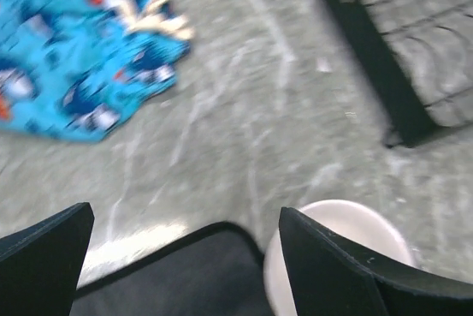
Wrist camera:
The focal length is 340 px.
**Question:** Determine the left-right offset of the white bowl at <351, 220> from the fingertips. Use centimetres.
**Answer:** right by 13.3 cm

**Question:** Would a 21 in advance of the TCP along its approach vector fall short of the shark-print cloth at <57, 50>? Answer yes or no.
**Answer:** no

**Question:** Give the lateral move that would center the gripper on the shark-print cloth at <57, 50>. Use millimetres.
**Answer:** left by 135 mm

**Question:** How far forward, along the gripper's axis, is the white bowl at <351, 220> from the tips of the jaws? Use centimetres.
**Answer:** around 6.7 cm

